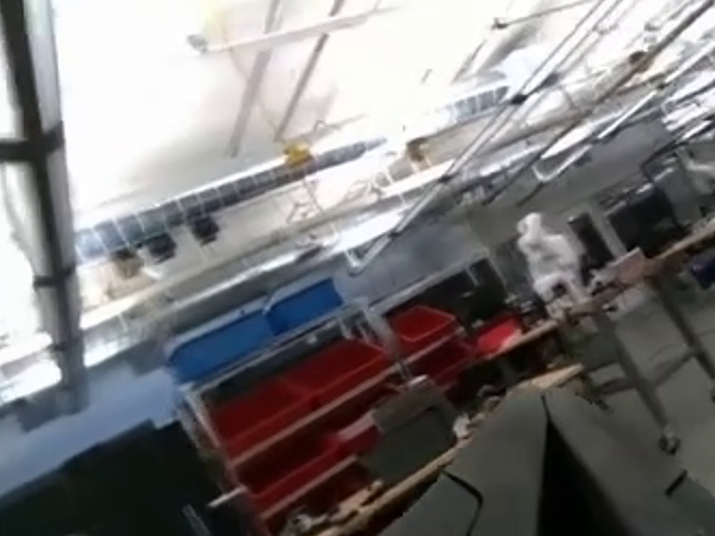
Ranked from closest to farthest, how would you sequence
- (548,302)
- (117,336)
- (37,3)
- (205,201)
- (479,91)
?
(37,3) < (548,302) < (205,201) < (117,336) < (479,91)

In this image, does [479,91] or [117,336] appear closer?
[117,336]

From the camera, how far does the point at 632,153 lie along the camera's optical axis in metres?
5.234

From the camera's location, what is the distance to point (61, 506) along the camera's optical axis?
394.3 centimetres

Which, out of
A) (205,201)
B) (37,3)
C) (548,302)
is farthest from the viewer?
(205,201)

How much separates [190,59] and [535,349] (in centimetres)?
255.9

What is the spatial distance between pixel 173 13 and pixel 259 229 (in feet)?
6.316

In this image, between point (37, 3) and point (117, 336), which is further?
point (117, 336)

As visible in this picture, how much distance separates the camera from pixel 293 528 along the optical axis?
324.3cm

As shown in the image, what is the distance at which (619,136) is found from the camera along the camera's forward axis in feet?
17.211

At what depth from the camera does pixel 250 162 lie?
4525mm

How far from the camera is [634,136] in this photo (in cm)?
523.3

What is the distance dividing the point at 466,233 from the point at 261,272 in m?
1.550

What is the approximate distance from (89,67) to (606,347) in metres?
2.965

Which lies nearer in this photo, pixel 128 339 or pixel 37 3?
pixel 37 3

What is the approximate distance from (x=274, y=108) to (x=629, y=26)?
267.8cm

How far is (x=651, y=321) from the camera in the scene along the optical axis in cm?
511.8

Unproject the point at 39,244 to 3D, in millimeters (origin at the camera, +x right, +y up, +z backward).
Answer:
(-1374, 100, -3334)

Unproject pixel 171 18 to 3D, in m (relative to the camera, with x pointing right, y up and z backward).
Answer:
(-0.817, 1.121, -3.335)

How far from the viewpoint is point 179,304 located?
479.5 cm

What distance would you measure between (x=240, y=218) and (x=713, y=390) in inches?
130.08

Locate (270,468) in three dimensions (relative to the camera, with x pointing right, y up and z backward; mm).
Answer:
(-426, -1010, -3598)

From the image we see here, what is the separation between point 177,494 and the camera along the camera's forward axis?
3.930 meters
